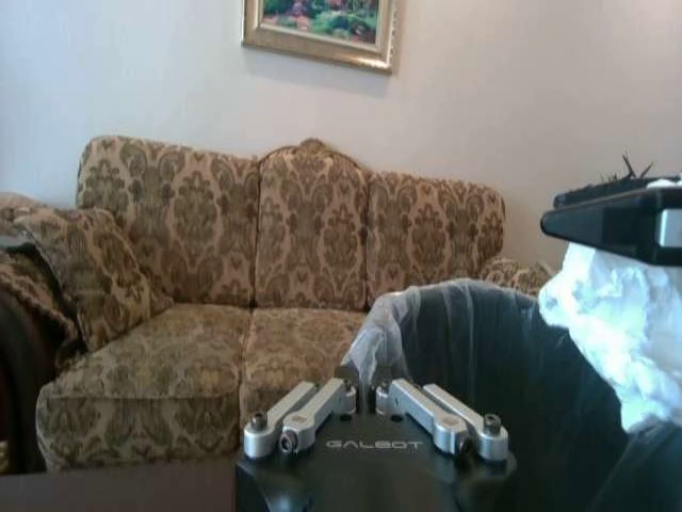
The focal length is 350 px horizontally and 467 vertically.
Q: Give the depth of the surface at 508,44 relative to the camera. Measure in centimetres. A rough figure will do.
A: 210 cm
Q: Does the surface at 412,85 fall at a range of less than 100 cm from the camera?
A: no
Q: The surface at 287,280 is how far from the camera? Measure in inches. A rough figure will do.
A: 65 in
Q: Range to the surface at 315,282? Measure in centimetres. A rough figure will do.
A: 166 cm
